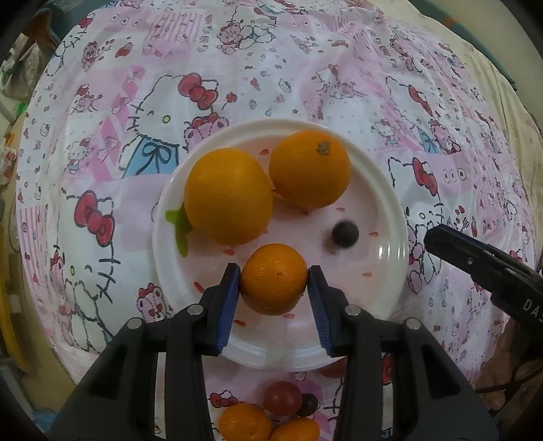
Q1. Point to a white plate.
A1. <390, 207>

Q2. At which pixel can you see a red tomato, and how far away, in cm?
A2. <282, 397>, 11.3 cm

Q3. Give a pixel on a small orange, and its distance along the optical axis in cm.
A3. <273, 277>, 10.3 cm

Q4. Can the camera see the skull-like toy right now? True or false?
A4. False.

